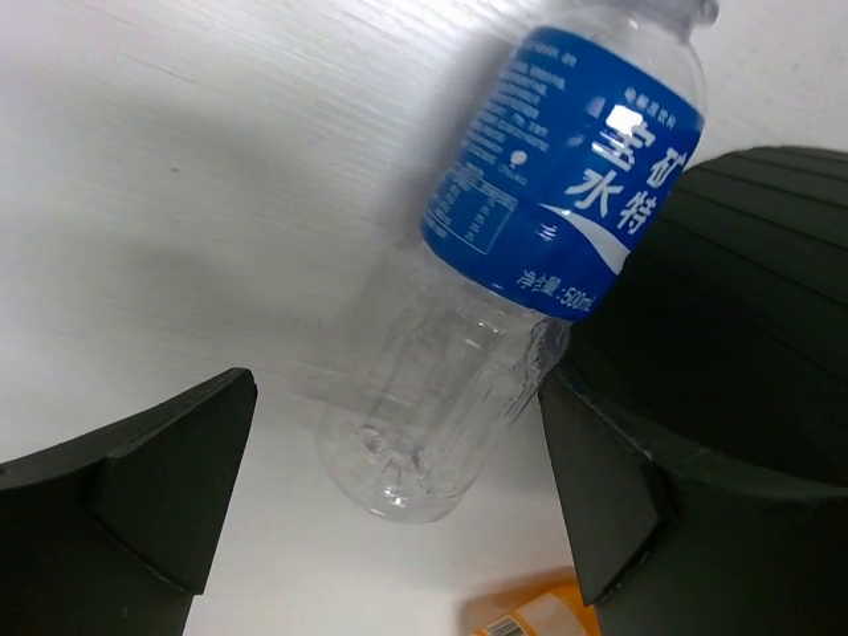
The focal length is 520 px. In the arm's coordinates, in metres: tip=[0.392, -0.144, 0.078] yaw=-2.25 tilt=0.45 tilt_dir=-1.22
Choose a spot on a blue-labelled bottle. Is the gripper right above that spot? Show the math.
Blue-labelled bottle: at (555, 199)
Spot straight below the gripper: (361, 287)
Error right in the image: about 0.046 m
Error up in the image: about 0.049 m
Image right, in the arm's axes = (cos(yaw), sin(yaw)) = (cos(-2.25), sin(-2.25)) = (-0.628, -0.778)
Image up, in the arm's axes = (-sin(yaw), cos(yaw)) = (0.778, -0.628)
Move = error right * image right + error up * image up = 0.046 * (-0.628, -0.778) + 0.049 * (0.778, -0.628) = (0.009, -0.067) m
New position = tip + move = (0.392, -0.144) + (0.009, -0.067) = (0.401, -0.211) m
Distance to move = sqrt(0.009^2 + (-0.067)^2) = 0.068 m
Lined up (within 0.02 m)? 0.068 >= 0.02, so no
